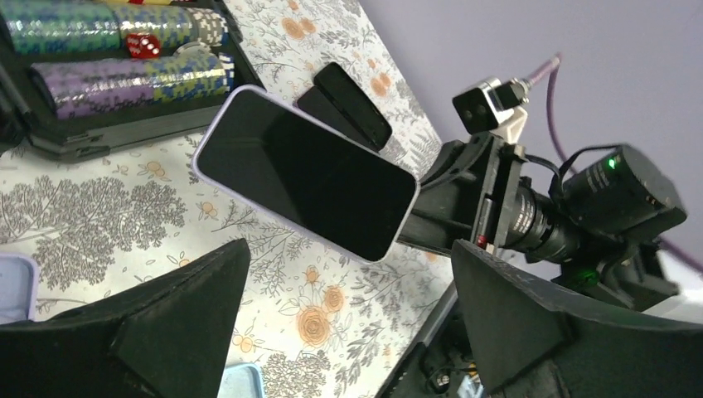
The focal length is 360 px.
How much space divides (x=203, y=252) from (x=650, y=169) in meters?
0.375

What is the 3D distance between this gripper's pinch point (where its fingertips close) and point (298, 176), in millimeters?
107

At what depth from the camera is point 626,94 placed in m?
0.566

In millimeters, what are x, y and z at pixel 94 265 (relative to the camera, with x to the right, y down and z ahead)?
(-198, 48, 269)

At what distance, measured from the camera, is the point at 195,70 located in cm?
31.1

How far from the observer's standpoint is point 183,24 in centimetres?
32.4

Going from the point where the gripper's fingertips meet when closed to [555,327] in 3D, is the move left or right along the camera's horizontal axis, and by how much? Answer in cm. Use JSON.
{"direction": "right", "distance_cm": 4.3}

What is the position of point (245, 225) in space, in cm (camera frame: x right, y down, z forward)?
(-11.1, 2.3, 36.8)

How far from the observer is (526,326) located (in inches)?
3.27

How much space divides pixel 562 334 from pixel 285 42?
1.771ft

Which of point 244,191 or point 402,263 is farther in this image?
point 402,263

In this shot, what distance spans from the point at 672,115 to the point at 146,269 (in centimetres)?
73.4

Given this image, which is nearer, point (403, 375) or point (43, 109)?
point (43, 109)

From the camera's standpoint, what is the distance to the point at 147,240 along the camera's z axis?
300 mm

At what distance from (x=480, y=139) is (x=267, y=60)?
0.330m

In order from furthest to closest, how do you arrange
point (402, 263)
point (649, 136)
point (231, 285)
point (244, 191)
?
point (649, 136) > point (402, 263) > point (244, 191) > point (231, 285)

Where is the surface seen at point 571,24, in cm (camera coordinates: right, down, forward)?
(35.3, -28.9, 57.1)

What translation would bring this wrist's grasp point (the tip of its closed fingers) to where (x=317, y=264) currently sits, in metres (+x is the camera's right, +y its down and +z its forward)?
(-0.039, 0.052, 0.262)

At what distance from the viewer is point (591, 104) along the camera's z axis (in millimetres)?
596

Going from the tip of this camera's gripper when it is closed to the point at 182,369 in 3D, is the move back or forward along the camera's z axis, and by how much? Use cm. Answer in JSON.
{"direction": "back", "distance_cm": 5.7}

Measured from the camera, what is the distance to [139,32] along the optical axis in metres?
0.293

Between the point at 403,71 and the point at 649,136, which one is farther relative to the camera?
the point at 403,71

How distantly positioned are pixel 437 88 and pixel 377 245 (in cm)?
57.4

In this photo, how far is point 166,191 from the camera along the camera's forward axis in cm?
32.6

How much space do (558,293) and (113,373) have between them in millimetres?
100

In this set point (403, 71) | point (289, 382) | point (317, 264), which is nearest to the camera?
point (289, 382)

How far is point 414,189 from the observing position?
0.820 ft
